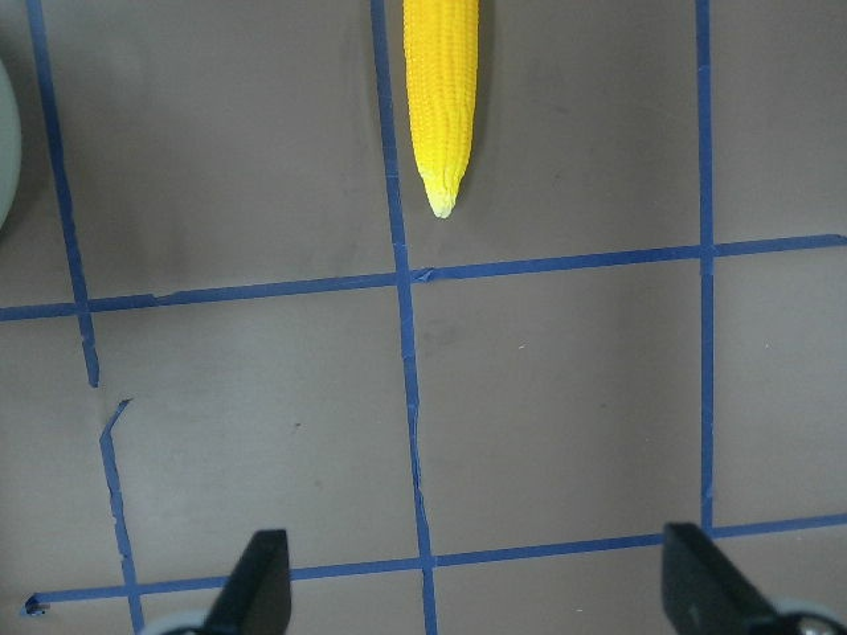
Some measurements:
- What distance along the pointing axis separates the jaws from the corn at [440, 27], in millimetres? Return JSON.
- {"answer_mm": 259}
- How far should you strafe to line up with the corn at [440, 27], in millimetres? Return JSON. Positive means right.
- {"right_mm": -5}
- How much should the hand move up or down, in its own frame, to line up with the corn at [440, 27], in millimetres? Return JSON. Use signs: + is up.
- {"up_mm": 221}
